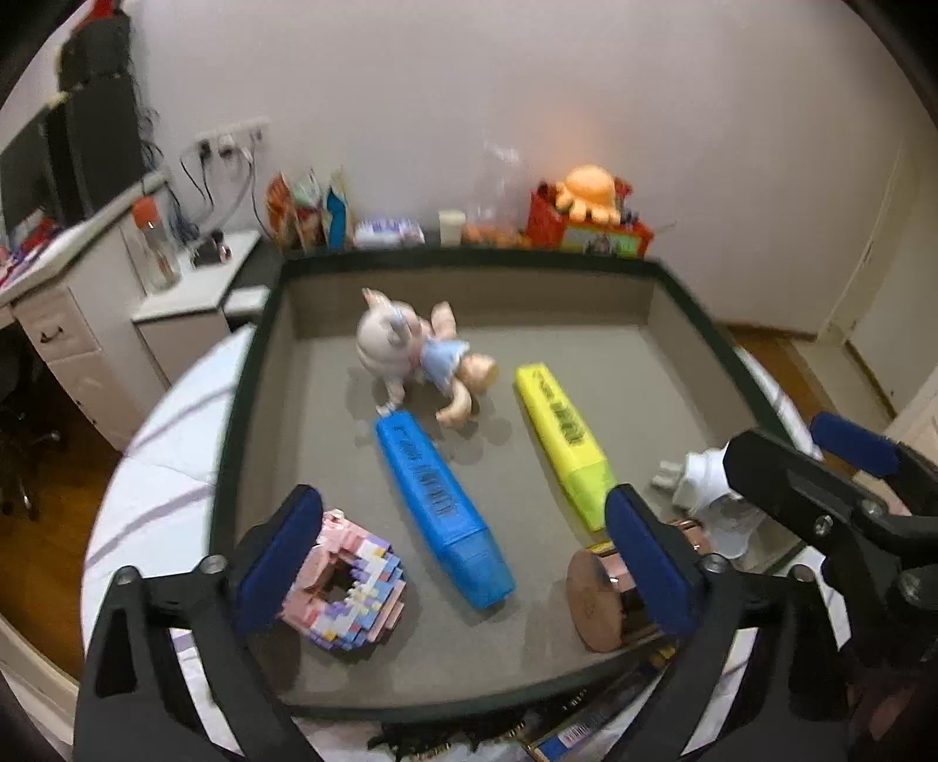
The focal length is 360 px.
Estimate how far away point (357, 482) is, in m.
0.170
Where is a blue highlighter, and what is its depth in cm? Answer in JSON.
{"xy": [457, 536], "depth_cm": 14.0}
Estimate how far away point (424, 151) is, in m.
0.851
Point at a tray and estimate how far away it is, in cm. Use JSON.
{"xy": [656, 379], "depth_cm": 23.8}
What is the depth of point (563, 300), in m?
0.261
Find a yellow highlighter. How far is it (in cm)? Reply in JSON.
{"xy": [581, 466], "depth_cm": 16.6}
